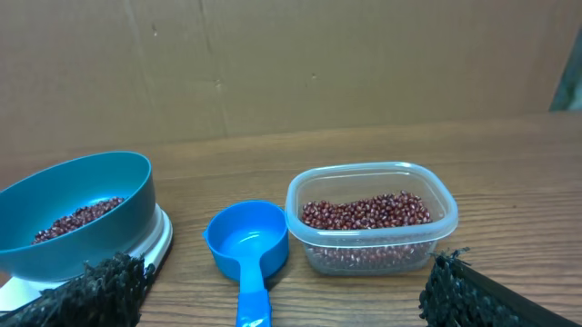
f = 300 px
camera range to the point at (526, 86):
0.561 meters
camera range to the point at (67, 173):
0.362 meters
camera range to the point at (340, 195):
0.347 meters
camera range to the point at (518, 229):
0.324 meters
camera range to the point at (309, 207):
0.339 meters
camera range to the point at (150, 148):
0.634 meters
